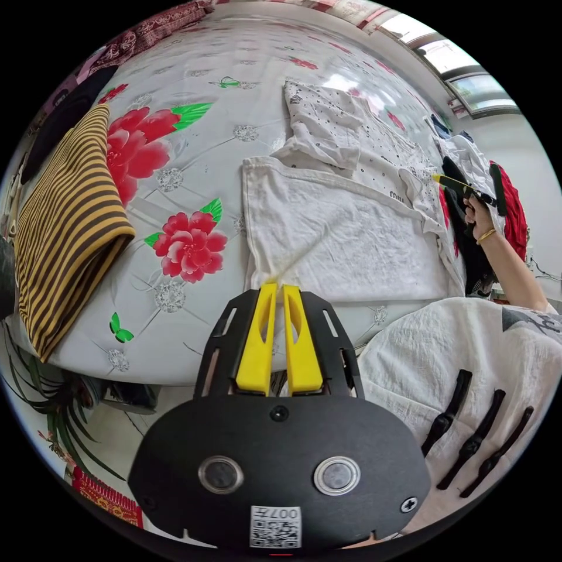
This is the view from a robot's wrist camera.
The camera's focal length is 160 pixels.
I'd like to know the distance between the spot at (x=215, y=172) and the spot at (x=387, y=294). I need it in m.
That's roughly 0.270m.

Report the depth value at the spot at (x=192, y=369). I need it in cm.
14.7cm, roughly.

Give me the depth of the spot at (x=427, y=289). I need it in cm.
Its depth is about 25.2cm.

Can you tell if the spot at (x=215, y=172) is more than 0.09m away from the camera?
yes

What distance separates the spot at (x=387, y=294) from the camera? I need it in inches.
Close to 8.3in.

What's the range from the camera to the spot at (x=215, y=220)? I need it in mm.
It's about 152mm away.

